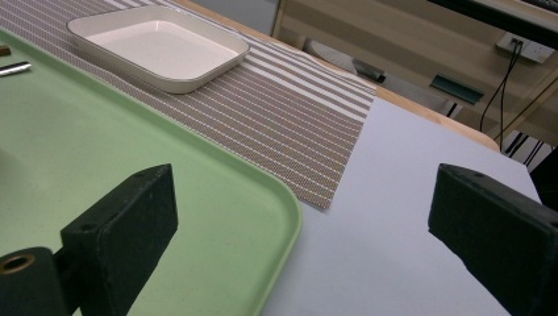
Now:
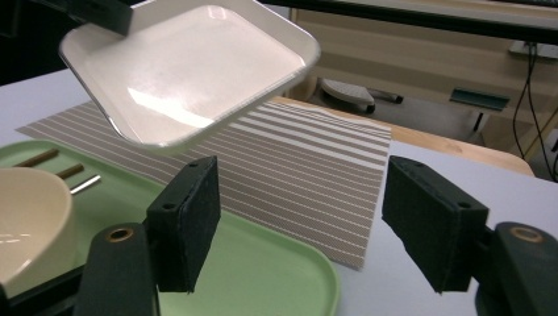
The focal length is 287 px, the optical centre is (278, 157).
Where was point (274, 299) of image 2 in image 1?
[225, 226]
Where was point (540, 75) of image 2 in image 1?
[517, 76]
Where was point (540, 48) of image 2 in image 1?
[524, 48]
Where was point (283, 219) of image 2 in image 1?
[249, 149]
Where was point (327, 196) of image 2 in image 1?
[300, 136]
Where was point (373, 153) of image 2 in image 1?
[355, 104]
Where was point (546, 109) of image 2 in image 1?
[514, 110]
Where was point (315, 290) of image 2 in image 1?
[273, 223]
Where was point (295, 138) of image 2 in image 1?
[275, 74]
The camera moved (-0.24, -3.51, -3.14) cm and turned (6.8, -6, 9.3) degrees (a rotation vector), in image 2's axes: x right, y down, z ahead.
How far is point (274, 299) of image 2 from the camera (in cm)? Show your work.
In image 1: (225, 226)
Lens distortion: small
Corrected for the turn = (225, 226) rotated by (-6.8, 6, -9.3) degrees = (269, 268)
Shift in y = 268 − 299 = -31 px
Pixels from centre = 268 − 157 = 111 px
Depth = (focal length × move down − pixels from centre × move ahead) / shift = (287 × (-3.51) − 111 × (-3.14)) / (-31) = (-1007.37 − (-348.54)) / (-31) = -658.83 / (-31) = 21.3 cm
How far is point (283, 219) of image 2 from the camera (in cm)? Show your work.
In image 1: (249, 149)
Lens distortion: small
Corrected for the turn = (249, 149) rotated by (-6.8, 6, -9.3) degrees = (281, 185)
Shift in y = 185 − 219 = -34 px
Pixels from centre = 185 − 157 = 28 px
Depth = (focal length × move down − pixels from centre × move ahead) / shift = (287 × (-3.51) − 28 × (-3.14)) / (-34) = (-1007.37 − (-87.92)) / (-34) = -919.45 / (-34) = 27.0 cm
